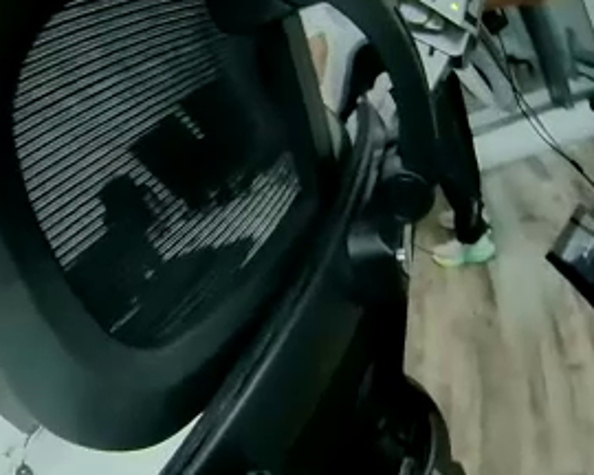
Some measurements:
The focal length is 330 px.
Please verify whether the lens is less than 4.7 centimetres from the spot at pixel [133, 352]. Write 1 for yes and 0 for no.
0
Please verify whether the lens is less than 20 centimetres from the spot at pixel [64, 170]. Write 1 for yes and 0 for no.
1
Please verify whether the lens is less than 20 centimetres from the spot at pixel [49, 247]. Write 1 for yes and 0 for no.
1
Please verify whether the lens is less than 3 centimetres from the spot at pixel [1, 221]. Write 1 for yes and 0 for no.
0
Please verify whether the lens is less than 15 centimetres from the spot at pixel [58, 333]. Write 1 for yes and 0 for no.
1
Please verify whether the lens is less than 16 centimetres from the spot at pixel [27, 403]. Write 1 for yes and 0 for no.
1
